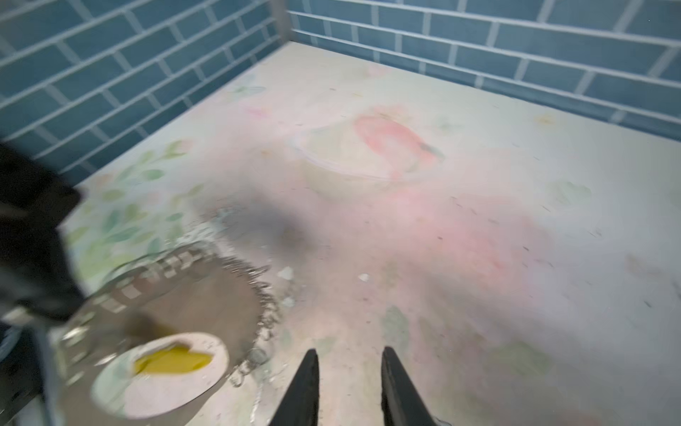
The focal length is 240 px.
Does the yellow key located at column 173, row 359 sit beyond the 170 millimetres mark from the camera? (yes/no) Yes
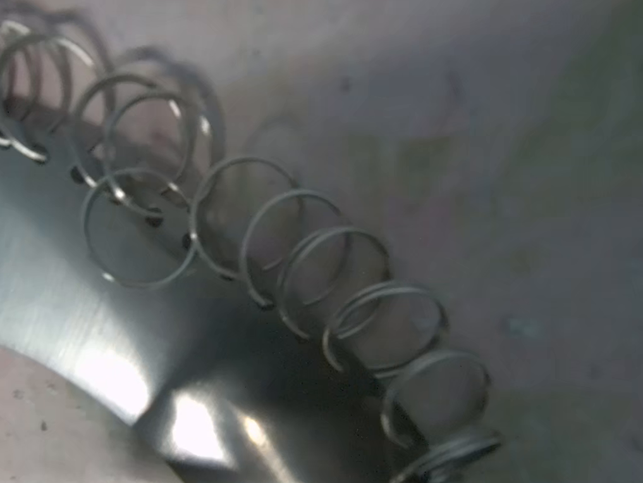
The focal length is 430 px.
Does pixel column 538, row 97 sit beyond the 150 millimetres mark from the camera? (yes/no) No
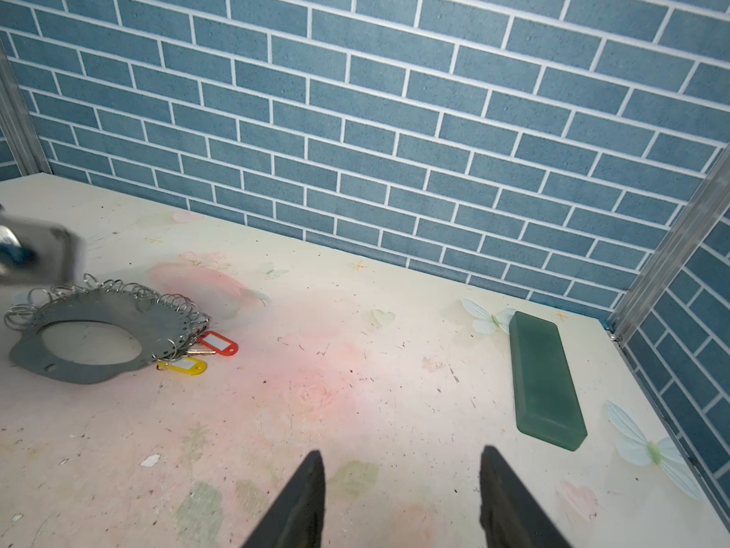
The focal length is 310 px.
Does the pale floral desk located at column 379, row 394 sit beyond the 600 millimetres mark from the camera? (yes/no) No
